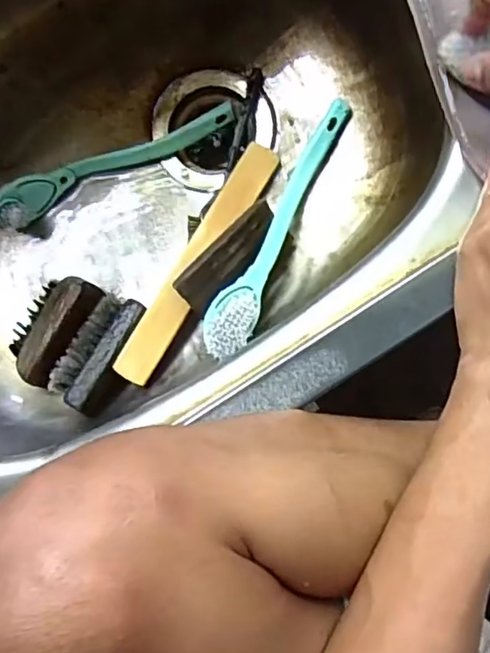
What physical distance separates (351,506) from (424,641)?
6.8cm

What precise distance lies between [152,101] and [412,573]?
44.8cm

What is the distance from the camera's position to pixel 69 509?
0.228m

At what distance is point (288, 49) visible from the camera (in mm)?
500

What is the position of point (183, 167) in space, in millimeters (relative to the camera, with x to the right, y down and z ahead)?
(-56, -145, 520)

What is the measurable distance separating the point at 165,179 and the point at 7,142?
157 mm

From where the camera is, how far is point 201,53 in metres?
0.521

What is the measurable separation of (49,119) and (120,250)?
0.143 metres

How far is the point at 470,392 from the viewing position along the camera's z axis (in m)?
0.305

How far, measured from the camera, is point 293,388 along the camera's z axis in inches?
13.90

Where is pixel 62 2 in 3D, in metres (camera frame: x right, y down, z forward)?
(-0.163, -0.289, 0.509)

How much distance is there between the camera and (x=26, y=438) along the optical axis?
43.0cm

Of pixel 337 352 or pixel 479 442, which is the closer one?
pixel 479 442

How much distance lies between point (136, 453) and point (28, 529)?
0.054 m

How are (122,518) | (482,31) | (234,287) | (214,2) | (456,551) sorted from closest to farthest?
(122,518), (456,551), (482,31), (234,287), (214,2)

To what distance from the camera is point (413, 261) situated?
36.1 cm

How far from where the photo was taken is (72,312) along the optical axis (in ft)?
1.566

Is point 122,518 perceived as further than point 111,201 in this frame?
No

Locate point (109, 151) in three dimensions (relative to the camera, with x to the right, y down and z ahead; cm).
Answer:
(-12.7, -16.4, 53.3)

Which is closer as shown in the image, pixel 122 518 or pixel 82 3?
pixel 122 518

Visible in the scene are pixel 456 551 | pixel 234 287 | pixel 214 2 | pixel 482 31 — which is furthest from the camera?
pixel 214 2

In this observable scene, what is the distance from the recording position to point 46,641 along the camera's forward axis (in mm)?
205

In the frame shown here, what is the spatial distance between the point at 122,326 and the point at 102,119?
20.0cm
